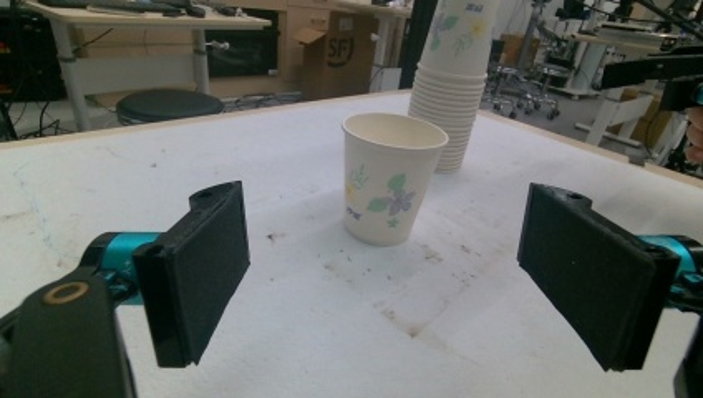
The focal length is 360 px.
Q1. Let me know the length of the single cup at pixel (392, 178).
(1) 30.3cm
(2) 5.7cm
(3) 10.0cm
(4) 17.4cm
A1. 3

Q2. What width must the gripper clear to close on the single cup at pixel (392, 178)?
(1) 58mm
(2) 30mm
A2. 1

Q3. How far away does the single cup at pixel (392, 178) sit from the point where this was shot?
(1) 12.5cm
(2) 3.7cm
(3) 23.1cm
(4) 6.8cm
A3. 3

